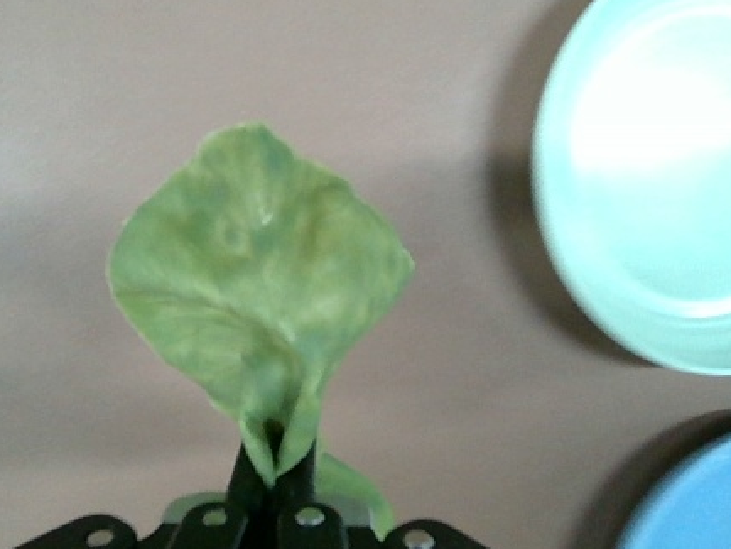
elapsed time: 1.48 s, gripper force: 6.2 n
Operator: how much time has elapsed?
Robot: 1.48 s
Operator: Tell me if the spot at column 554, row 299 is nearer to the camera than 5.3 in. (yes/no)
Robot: No
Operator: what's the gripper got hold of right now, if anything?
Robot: a green, leafy-looking piece
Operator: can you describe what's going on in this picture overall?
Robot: a black gripper at the bottom of the view is pinching something green that looks like a lettuce leaf, above a plain greyish-brown surface. on the right there's a shiny mint dish that's partly cut off, and the edge of a blue one shows in the bottom corner.
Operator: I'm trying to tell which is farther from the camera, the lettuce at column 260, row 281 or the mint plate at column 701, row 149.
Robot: The mint plate
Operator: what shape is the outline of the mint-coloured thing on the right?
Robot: round
